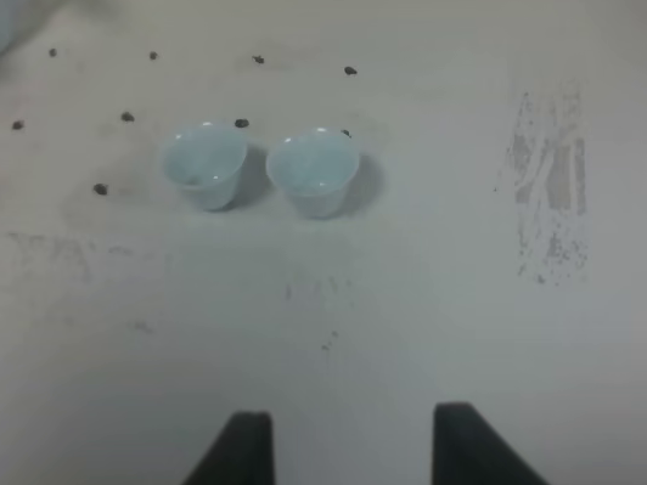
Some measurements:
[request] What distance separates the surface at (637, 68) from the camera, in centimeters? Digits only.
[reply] 53.4
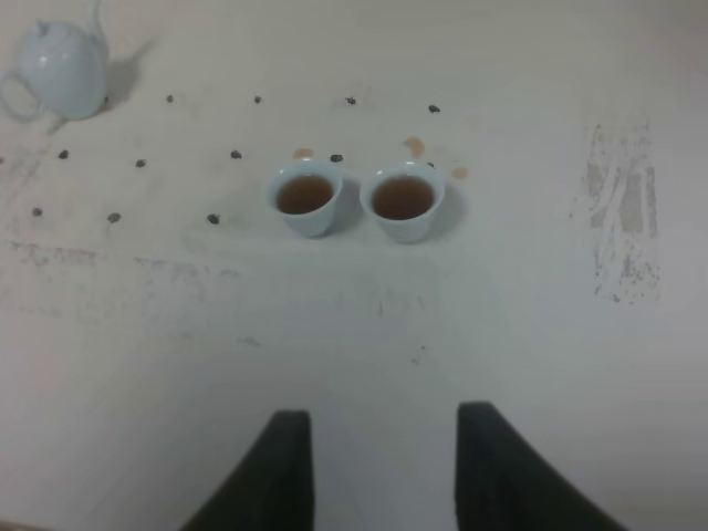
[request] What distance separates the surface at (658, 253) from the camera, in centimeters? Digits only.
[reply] 43.6
